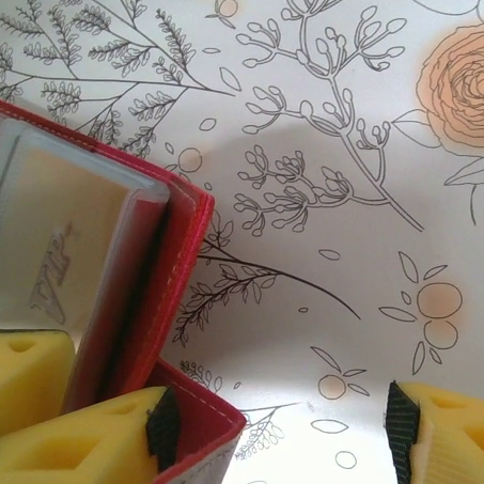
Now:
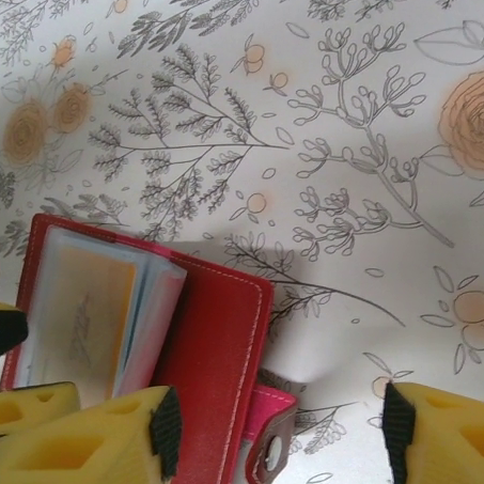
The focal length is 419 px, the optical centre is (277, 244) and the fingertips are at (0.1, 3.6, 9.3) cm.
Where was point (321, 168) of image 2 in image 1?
[273, 123]
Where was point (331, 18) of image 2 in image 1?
out of view
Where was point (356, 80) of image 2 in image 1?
[323, 19]
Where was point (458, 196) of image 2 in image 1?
[433, 171]
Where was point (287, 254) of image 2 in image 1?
[226, 226]
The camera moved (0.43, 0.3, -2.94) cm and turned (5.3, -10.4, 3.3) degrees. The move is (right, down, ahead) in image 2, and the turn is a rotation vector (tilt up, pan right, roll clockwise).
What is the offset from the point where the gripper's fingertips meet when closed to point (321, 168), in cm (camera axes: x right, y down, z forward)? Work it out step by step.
Same point in image 1: (273, 123)
Lens distortion: small
Corrected for the turn = (273, 123) rotated by (-5.3, 10.4, -3.3) degrees = (343, 161)
Parallax in x = 343 - 321 = 22 px
Pixels from centre = 343 - 277 = 66 px
Depth = (focal length × move right - pixels from centre × move ahead) / parallax = (419 × 0.43 - 66 × (-2.94)) / 22 = (180.17 - (-194.04)) / 22 = 374.21 / 22 = 17.0 cm
Right of the camera = (x - centre x) × depth / focal length = (321 - 277) × 17.0 / 419 = 1.8 cm
Down from the camera = (y - centre y) × depth / focal length = (168 - 244) × 17.0 / 419 = -3.1 cm
Offset = (right, down, depth) - fingertips = (1.8, -3.1, 17.0) - (0.1, 3.6, 9.3) = (1.7, -6.7, 7.7) cm
Between the fingers? no
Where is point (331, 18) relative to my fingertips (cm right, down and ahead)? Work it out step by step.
Same point in image 1: out of view, so can't triangulate
Depth ≈ 17.5 cm
Right of the camera = (x - centre x) × depth / focal length = (331 - 277) × 17.5 / 419 = 2.3 cm
Down from the camera = (y - centre y) × depth / focal length = (18 - 244) × 17.5 / 419 = -9.4 cm
Offset = (right, down, depth) - fingertips = (2.3, -9.4, 17.5) - (0.1, 3.6, 9.3) = (2.2, -13.0, 8.2) cm
Between the fingers? no
